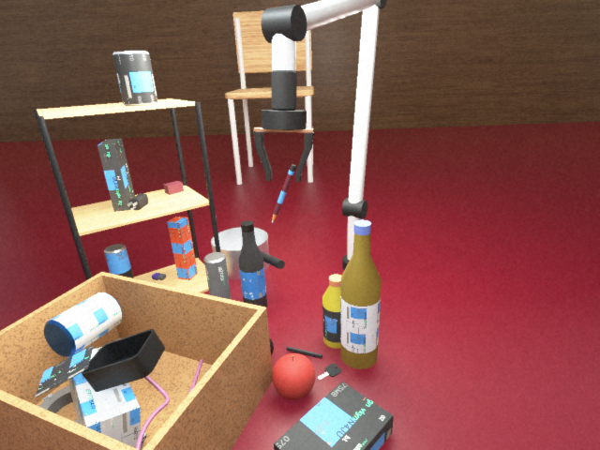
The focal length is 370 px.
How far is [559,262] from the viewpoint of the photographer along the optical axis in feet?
3.582

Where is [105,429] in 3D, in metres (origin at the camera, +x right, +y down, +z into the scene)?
(-0.280, 0.295, 0.532)

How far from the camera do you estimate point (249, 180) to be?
2032 mm

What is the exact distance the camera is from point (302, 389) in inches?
25.43

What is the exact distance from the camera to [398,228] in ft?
4.469

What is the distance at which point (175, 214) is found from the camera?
159.2 cm

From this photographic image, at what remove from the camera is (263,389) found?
2.251ft

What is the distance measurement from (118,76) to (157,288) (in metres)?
0.463

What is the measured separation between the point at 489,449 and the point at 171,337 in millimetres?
613

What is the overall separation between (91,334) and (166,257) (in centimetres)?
57.5

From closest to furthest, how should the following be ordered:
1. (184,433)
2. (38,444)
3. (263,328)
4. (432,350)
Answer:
(184,433) → (38,444) → (263,328) → (432,350)

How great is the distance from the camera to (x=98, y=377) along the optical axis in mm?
562

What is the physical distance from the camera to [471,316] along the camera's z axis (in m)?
0.877

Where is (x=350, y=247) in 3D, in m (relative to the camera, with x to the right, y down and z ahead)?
(0.145, 0.066, 1.064)

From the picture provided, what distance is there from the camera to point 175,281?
1064 mm

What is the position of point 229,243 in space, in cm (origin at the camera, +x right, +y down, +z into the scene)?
(-22.8, 5.9, 119.0)

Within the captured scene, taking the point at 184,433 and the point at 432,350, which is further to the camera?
the point at 432,350

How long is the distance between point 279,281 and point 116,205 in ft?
1.537

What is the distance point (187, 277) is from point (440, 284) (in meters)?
0.712

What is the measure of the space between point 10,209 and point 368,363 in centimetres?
183.9

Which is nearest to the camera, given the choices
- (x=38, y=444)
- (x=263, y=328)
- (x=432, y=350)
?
(x=38, y=444)

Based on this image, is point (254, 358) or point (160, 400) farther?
point (160, 400)
